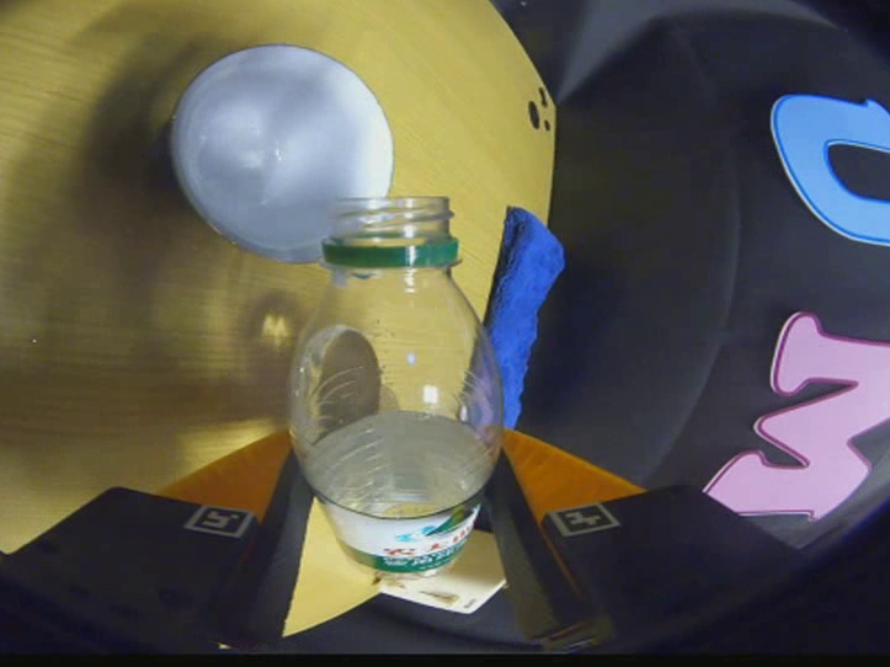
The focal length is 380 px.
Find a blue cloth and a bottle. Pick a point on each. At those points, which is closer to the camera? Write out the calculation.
Blue cloth: at (528, 267), depth ≈ 37.1 cm
Bottle: at (398, 403), depth ≈ 9.3 cm
Comparison: 9.3 < 37.1
Closer: bottle
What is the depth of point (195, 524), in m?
0.06
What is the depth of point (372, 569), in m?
0.12
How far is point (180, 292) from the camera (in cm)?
12.2
